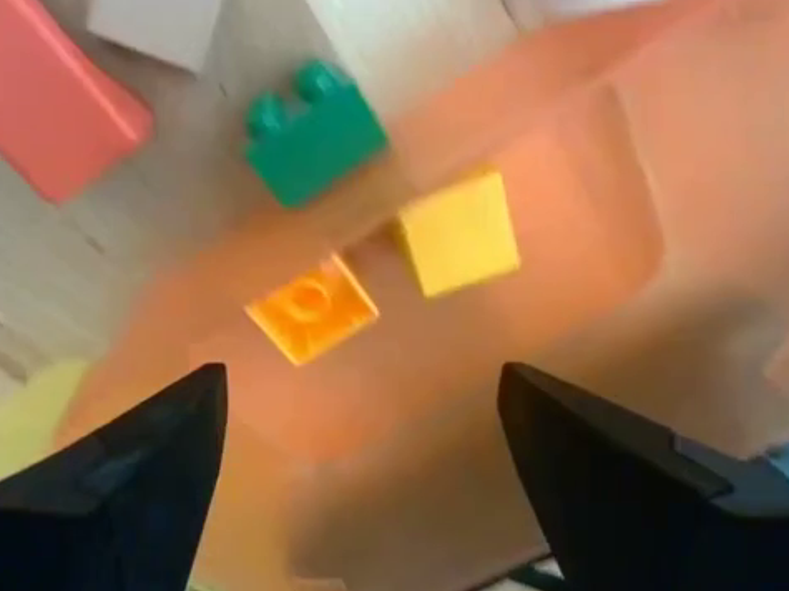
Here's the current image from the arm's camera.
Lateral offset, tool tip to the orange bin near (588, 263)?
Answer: Looks like 8.7 cm right.
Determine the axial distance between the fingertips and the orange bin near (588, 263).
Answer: About 9.5 cm, forward only.
